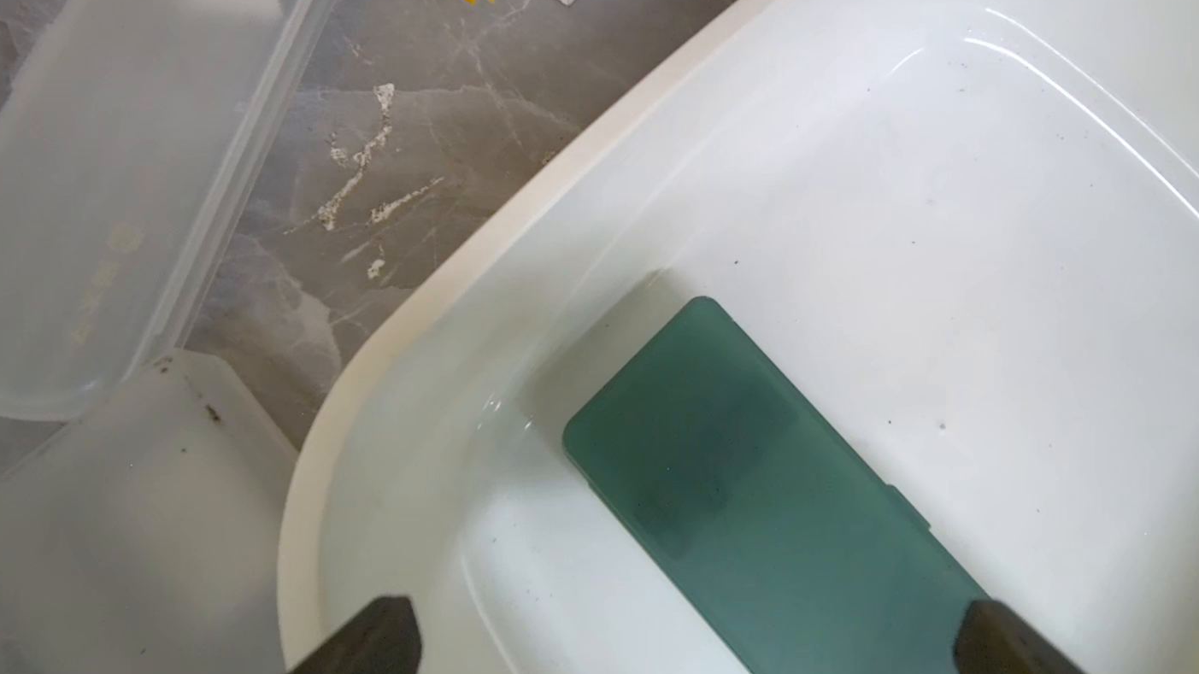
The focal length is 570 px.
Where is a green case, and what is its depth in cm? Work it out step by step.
Location: (795, 548)
Opposite edges: (737, 656), (911, 507)
Apparent size = √((911 - 737)² + (656 - 507)²) = 229 px
True size ≈ 7.3 cm
Depth = focal length × true size / apparent size = 570 × 7.3 / 229 = 18.2 cm
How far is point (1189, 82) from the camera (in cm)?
24.5
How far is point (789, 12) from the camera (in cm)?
16.7
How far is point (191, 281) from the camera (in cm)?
20.1
